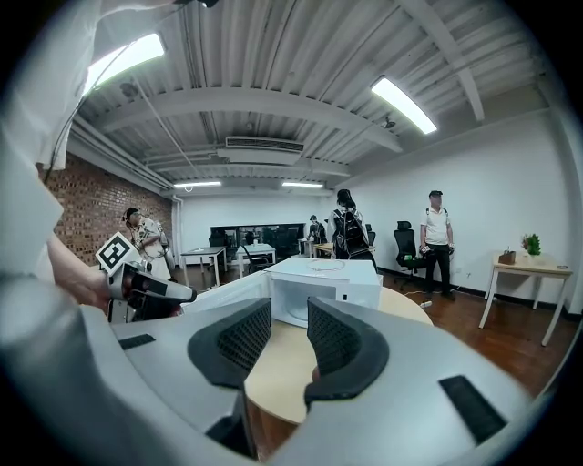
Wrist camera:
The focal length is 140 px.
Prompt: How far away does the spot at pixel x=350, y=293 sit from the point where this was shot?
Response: 0.41 meters

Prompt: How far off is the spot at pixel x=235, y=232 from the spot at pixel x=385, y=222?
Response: 4.40 meters

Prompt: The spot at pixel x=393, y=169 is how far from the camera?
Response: 2.58 meters

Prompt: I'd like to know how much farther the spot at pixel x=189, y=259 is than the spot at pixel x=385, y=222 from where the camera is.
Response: 0.84 meters

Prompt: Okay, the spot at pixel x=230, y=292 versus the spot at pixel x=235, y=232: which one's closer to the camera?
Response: the spot at pixel x=230, y=292

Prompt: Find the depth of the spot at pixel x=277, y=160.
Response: 2.88 meters

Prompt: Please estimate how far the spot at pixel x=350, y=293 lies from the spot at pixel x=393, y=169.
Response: 3.44 meters

